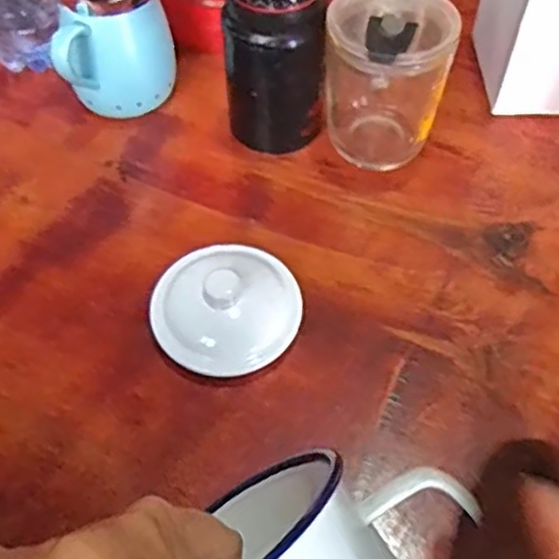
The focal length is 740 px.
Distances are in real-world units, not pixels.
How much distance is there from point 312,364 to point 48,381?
16.2 cm

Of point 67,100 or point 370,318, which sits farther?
point 67,100

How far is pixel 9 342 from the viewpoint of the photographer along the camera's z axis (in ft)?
1.559

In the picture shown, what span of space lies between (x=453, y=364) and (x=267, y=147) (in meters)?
0.216

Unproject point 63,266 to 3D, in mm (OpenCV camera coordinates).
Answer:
(-150, -10, 509)

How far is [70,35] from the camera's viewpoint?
502 mm

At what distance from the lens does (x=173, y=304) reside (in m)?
0.464

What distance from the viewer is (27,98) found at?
23.89 inches

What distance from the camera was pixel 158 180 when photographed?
55.7 cm

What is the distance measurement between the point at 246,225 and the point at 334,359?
0.123 m

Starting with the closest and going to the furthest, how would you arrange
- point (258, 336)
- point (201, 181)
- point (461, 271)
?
1. point (258, 336)
2. point (461, 271)
3. point (201, 181)

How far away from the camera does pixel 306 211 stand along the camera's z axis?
1.756 feet

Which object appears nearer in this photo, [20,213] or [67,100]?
[20,213]

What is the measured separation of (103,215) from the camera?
0.533 m

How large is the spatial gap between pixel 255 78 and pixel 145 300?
6.92 inches

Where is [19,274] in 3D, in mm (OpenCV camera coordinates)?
(-179, -5, 508)

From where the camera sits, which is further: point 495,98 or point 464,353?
point 495,98

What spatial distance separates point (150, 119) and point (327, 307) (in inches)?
8.90

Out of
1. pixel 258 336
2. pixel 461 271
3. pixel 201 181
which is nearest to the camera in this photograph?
pixel 258 336

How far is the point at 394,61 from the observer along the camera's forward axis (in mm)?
456

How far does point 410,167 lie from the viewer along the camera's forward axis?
0.557m

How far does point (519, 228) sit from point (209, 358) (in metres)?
0.241

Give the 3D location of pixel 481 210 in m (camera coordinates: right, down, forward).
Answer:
(0.147, -0.051, 0.534)
